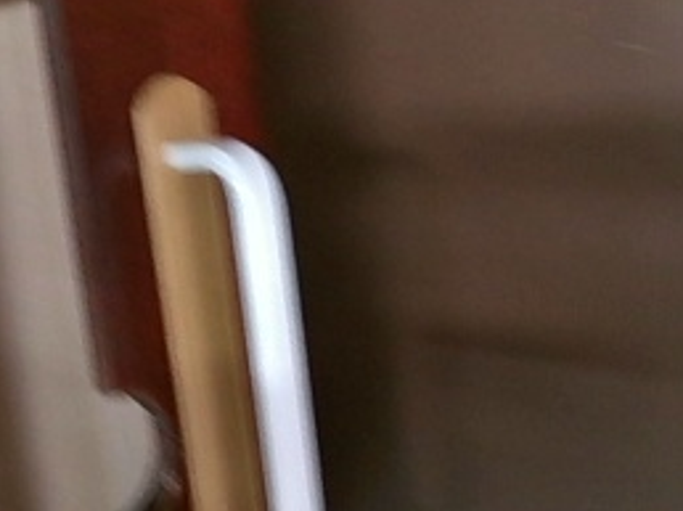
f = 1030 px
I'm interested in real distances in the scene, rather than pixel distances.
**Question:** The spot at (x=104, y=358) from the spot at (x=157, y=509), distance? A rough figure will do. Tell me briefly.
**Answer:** Close to 5 cm.

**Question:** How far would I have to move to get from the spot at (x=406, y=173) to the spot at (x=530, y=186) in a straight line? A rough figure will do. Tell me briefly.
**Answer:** Around 6 cm, point to point.

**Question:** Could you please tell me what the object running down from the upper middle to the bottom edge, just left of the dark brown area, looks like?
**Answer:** It looks like a bar handle with a bent top end.

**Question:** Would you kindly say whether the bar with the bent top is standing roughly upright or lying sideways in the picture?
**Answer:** It is roughly upright in the picture, with a slight tilt.

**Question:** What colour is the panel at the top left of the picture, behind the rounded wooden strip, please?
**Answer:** The panel is a dark red.

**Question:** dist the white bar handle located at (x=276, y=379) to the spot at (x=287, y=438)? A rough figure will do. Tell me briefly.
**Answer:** About 2 cm.

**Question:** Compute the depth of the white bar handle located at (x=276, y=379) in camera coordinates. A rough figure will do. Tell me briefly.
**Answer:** 31 cm from the camera.

